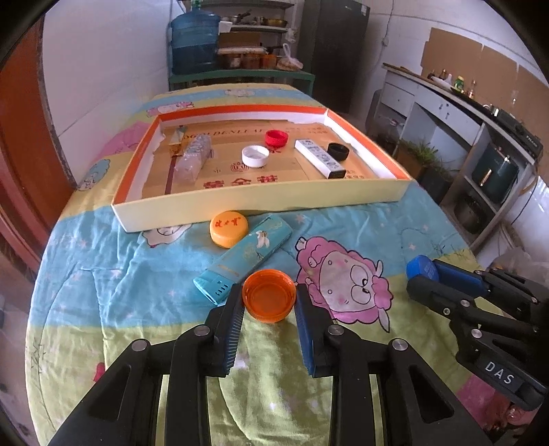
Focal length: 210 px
Depth-wise, the surface at (212, 328) or the orange cap @ (268, 296): which comes first?
surface at (212, 328)

Depth-wise, the surface at (289, 376) or the surface at (177, 185): which comes first?
surface at (289, 376)

Depth-wise, the surface at (144, 284) or the surface at (204, 206): which comes first?
surface at (144, 284)

Could you estimate how far the surface at (154, 281) is from the camera in cm? A rough figure will do. Number only.
13

Need depth of the surface at (200, 252) from the camera. (Unit: cm) A rough figure will do. Number only.
15

